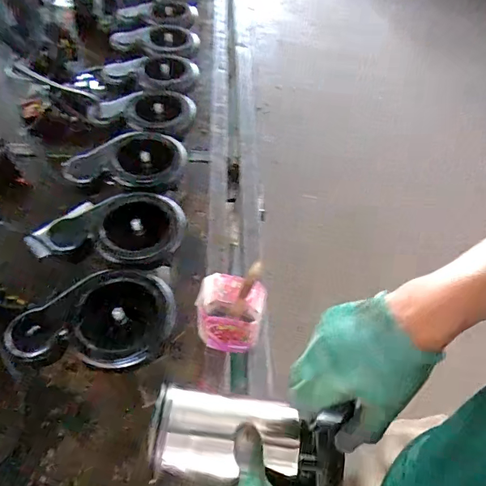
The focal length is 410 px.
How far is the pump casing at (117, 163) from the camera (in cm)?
60.6
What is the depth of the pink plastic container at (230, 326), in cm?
58.9
